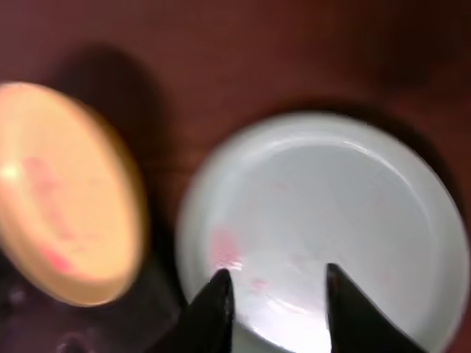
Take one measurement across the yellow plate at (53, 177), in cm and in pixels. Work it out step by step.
Real size ≈ 18.2 cm
Edges: (2, 84), (115, 298)
Size in the image = √((115 − 2)² + (298 − 84)²) = 242 px
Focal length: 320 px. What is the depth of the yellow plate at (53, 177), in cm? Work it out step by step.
Distance = focal length × real size / size in the image = 320 × 18.2 / 242 = 24.1 cm
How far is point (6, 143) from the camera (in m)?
0.26
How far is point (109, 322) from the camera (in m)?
0.29
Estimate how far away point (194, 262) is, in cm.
24.7
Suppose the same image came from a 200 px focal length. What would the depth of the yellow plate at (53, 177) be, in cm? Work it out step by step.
Distance = focal length × real size / size in the image = 200 × 18.2 / 242 = 15.0 cm
